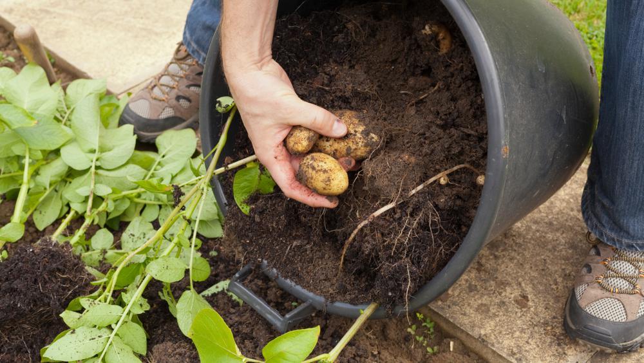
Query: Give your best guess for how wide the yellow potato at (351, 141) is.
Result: 59mm
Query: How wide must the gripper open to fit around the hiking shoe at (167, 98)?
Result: 101mm
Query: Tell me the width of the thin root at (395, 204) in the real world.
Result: 5mm
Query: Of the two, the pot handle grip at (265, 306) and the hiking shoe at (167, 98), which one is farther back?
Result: the hiking shoe
